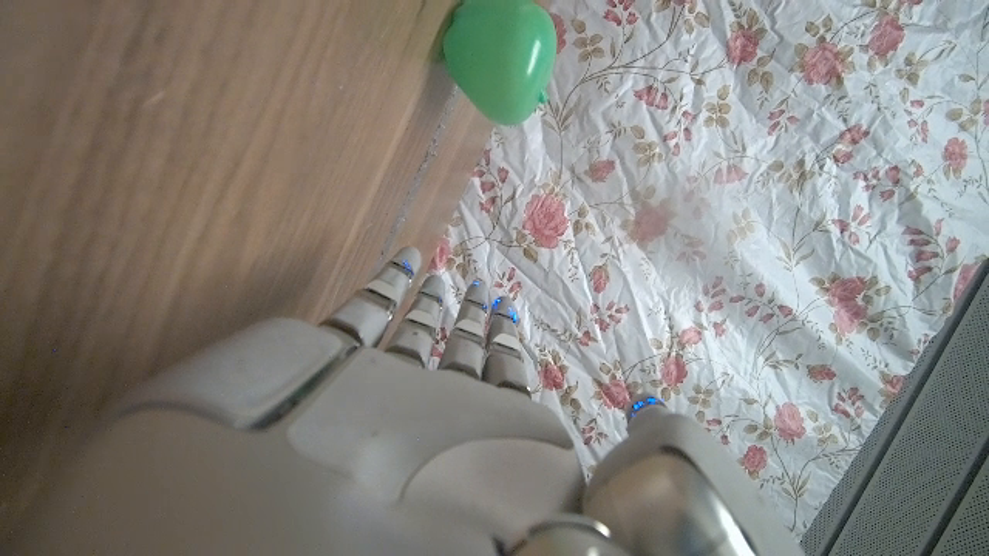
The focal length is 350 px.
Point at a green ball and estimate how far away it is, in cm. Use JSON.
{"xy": [501, 57], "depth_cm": 21.3}
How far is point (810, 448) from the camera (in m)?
0.612
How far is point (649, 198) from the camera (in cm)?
56.4
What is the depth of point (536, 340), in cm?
59.0
